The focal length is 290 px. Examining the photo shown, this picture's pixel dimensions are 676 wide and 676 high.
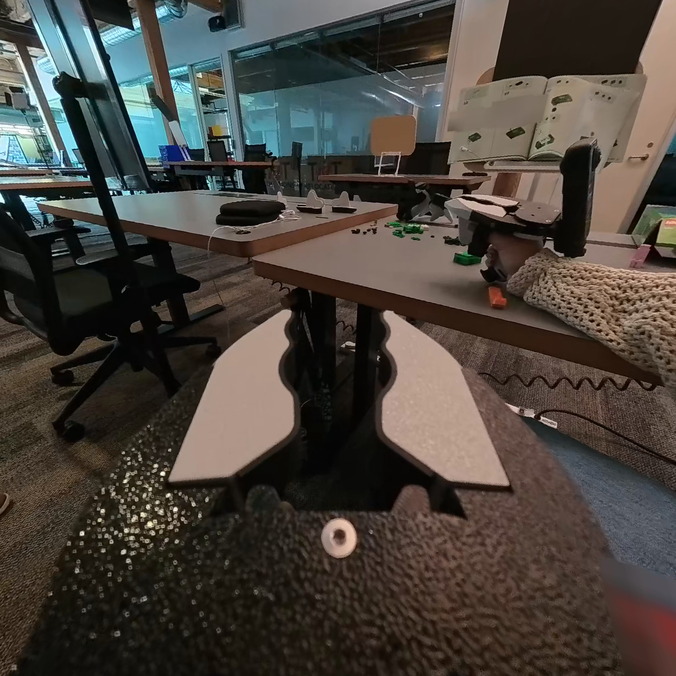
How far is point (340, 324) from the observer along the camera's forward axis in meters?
1.73

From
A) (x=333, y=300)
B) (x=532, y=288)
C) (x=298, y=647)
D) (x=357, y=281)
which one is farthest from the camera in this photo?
(x=333, y=300)

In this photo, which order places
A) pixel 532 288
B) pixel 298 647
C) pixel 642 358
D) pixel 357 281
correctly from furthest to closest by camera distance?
pixel 357 281 > pixel 532 288 > pixel 642 358 > pixel 298 647

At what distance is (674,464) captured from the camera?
940 millimetres

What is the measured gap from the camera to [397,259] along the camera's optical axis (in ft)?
1.89

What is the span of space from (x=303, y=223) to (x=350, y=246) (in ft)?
0.53

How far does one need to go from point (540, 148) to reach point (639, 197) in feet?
11.86

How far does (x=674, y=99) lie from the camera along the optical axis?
2612mm

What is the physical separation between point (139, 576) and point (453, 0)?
504.8 centimetres

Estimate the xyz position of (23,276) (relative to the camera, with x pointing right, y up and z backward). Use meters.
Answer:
(-0.863, 0.174, -0.795)

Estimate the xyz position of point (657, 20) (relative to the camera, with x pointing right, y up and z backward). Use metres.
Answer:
(2.742, 2.730, -2.482)

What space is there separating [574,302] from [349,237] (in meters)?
0.52

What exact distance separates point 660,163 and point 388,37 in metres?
3.38

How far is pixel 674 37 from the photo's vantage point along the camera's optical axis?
97.25 inches

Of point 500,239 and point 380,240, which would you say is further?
point 380,240

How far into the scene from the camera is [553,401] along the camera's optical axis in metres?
1.20

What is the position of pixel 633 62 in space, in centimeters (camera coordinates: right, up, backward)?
(64.6, 60.5, -63.4)

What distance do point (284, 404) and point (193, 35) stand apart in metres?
7.43

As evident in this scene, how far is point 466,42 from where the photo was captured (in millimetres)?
3193

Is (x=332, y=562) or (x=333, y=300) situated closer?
(x=332, y=562)

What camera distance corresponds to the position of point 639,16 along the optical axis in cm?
61.6

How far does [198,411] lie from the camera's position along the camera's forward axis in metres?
0.08

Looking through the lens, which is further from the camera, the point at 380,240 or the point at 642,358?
the point at 380,240
